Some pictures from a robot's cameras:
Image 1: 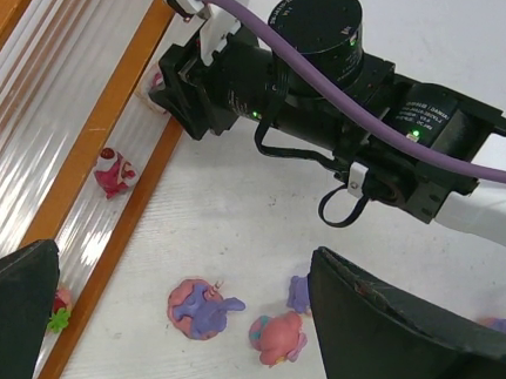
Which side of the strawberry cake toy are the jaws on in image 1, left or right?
Right.

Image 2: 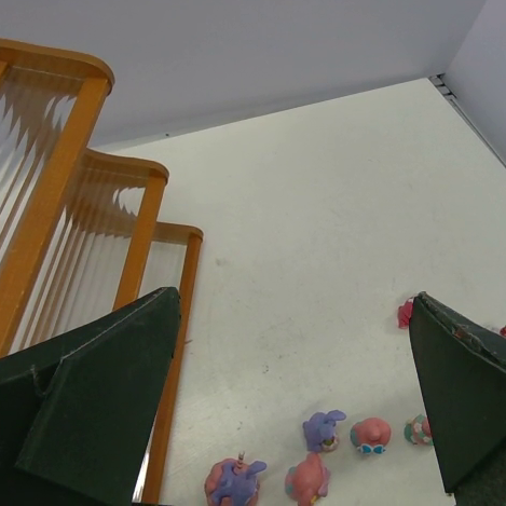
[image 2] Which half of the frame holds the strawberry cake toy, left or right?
Right.

